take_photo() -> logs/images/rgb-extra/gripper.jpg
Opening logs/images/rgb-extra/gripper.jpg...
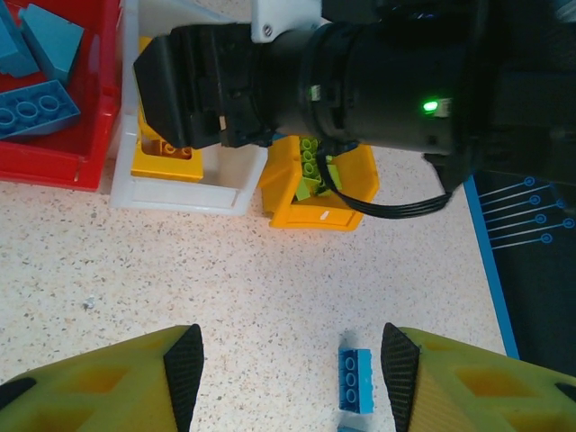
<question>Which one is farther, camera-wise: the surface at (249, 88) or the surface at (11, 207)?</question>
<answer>the surface at (11, 207)</answer>
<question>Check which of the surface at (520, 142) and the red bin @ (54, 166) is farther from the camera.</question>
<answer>the red bin @ (54, 166)</answer>
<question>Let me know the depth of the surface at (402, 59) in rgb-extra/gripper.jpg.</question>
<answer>~13.5 cm</answer>
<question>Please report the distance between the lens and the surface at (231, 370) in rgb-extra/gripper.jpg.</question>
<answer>~32.2 cm</answer>
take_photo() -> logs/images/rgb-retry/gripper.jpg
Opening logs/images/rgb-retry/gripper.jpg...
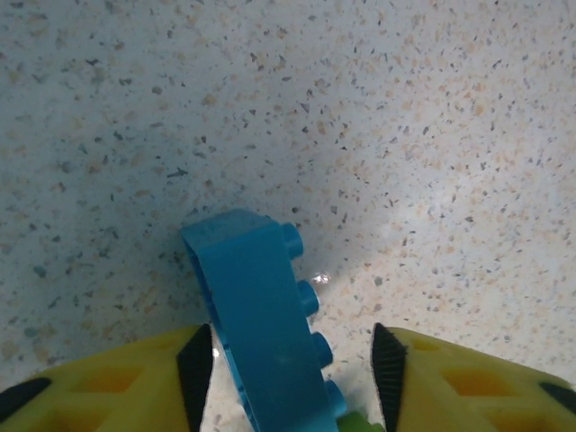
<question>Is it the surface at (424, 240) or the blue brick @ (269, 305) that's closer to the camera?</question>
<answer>the blue brick @ (269, 305)</answer>
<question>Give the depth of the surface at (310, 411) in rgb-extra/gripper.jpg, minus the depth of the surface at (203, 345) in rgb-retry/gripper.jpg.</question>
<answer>27.2 cm</answer>
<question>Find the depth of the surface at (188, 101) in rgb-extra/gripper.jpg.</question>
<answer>~19.1 cm</answer>
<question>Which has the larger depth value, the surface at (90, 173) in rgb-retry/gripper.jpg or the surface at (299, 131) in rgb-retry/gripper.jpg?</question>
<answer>the surface at (299, 131) in rgb-retry/gripper.jpg</answer>
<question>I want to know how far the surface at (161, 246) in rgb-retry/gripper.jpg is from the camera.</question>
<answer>~9.8 cm</answer>
